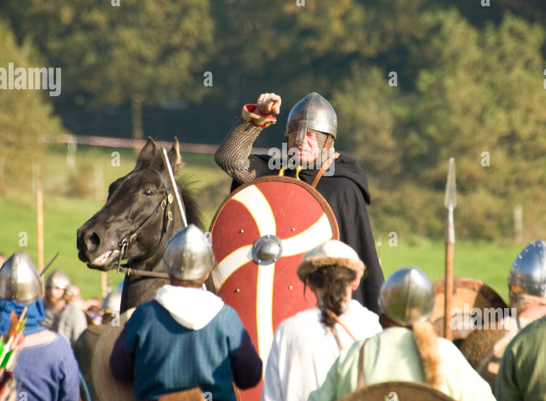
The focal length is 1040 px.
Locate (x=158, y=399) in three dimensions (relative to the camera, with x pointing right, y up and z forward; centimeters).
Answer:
(-38, -66, 346)

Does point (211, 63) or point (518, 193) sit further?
point (211, 63)

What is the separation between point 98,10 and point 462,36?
11.0 meters

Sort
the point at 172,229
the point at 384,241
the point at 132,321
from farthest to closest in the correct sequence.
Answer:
the point at 384,241 → the point at 172,229 → the point at 132,321

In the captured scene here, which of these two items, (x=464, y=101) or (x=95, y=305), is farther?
(x=464, y=101)

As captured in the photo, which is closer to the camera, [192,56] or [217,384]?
[217,384]

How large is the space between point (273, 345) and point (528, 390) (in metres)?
0.86

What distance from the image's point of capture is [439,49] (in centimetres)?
2710

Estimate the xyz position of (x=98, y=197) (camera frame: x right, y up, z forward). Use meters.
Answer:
(-4.29, 0.08, 25.69)

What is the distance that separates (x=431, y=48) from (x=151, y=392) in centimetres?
2475

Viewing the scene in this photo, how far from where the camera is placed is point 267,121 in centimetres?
487

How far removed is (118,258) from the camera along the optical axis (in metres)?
4.72

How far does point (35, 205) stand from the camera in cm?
2506

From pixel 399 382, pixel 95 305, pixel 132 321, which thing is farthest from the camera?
pixel 95 305

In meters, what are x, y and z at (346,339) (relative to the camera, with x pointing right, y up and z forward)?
(0.24, -0.46, 3.45)

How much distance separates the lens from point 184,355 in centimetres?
344

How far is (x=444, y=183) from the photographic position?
24552 mm

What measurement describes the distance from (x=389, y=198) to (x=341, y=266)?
21.4 metres

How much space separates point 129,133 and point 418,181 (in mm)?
10358

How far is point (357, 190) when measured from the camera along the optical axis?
4952 mm

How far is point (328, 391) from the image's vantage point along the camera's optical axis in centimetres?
317

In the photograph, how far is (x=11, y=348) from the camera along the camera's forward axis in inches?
149

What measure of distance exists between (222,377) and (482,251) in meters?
19.7
